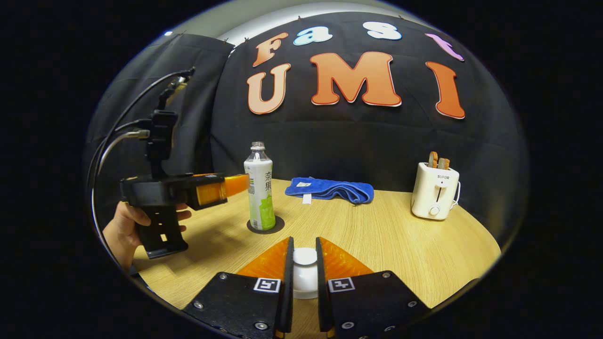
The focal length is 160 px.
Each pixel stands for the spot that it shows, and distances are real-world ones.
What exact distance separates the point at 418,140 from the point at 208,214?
762 mm

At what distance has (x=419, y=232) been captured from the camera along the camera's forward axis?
0.802ft

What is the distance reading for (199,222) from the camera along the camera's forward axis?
0.327 meters

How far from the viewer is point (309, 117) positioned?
597 mm

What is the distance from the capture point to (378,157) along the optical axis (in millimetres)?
516

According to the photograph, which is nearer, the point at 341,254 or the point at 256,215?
the point at 341,254

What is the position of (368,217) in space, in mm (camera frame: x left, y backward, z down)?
(-177, -365, 136)

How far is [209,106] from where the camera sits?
0.838m

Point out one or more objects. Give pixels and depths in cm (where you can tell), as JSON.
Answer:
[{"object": "white teacup lid", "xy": [305, 270]}, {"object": "wooden table", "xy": [400, 244], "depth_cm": 22.5}, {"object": "cream toaster", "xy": [434, 190]}, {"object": "bottle", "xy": [261, 193], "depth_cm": 29.5}, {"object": "folded blue cloth", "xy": [330, 188], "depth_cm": 52.3}]

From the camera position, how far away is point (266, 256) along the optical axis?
0.108 metres

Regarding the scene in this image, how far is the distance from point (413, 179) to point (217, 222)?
69.1 centimetres

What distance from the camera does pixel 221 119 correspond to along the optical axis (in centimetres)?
84.3

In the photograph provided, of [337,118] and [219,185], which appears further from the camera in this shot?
[337,118]

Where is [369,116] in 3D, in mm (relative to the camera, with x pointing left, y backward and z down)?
(-247, -485, -242)

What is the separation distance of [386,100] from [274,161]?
0.596 meters

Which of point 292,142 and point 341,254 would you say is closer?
point 341,254

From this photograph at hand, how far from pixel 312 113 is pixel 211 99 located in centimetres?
82.9

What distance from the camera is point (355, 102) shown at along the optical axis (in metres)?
0.494
